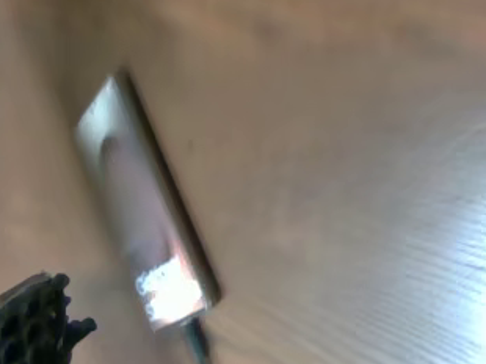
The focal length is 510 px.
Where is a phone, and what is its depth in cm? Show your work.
Location: (177, 291)
Edge pixels: (97, 94), (190, 318)
Apparent size = sqrt((190 - 97)^2 + (318 - 94)^2) = 243 px
Physical size: about 16.2 cm
Depth = focal length * physical size / apparent size = 510 * 16.2 / 243 = 34.0 cm
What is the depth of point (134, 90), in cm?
34.1
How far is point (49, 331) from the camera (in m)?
0.089
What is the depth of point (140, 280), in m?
0.348
